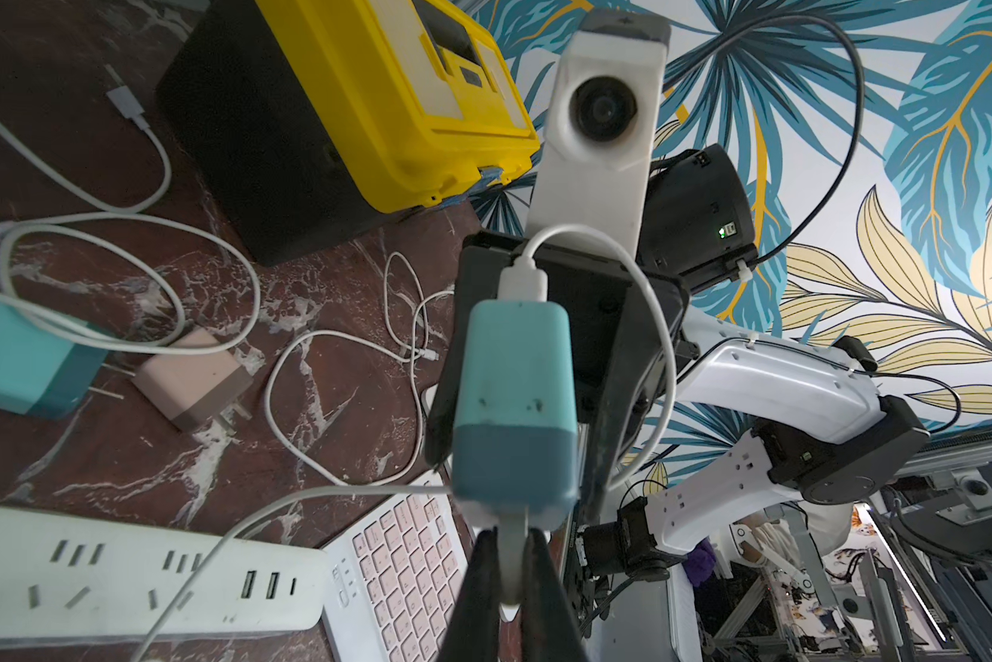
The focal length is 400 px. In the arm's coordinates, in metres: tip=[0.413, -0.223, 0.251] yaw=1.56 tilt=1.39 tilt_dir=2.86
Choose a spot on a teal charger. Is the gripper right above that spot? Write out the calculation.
Teal charger: at (516, 413)
Spot straight below the gripper: (121, 633)
Error right in the image ≈ -0.022 m, after correcting for the viewing angle (in raw pixels, the point is right of the landing spot)
Error up in the image ≈ 0.016 m
Image right, in the arm's axes = (cos(yaw), sin(yaw)) = (cos(1.56), sin(1.56)) = (0.011, 1.000)
Image up, in the arm's axes = (-sin(yaw), cos(yaw)) = (-1.000, 0.011)
Move = error right * image right + error up * image up = -0.022 * (0.011, 1.000) + 0.016 * (-1.000, 0.011) = (-0.016, -0.022) m
New position = tip + move = (0.413, -0.223) + (-0.016, -0.022) = (0.397, -0.245) m
Distance to move = sqrt((-0.016)^2 + (-0.022)^2) = 0.027 m
Lined up (within 0.02 m)? 0.027 >= 0.02, so no
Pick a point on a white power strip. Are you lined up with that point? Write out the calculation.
White power strip: at (41, 578)
Spot straight below the gripper: (121, 633)
Error right in the image ≈ -0.037 m
Error up in the image ≈ 0.013 m
Image right, in the arm's axes = (cos(yaw), sin(yaw)) = (cos(1.56), sin(1.56)) = (0.011, 1.000)
Image up, in the arm's axes = (-sin(yaw), cos(yaw)) = (-1.000, 0.011)
Move = error right * image right + error up * image up = -0.037 * (0.011, 1.000) + 0.013 * (-1.000, 0.011) = (-0.013, -0.037) m
New position = tip + move = (0.413, -0.223) + (-0.013, -0.037) = (0.400, -0.260) m
Distance to move = sqrt((-0.013)^2 + (-0.037)^2) = 0.039 m
Lined up (within 0.02 m)? 0.039 >= 0.02, so no
